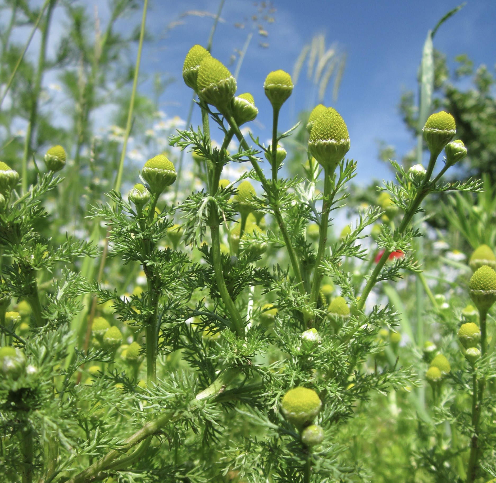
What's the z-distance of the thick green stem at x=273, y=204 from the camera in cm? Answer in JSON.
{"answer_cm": 9.8}

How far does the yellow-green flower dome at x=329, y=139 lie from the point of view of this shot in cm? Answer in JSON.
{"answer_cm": 9.8}

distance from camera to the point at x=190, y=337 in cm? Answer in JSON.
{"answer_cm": 11.3}

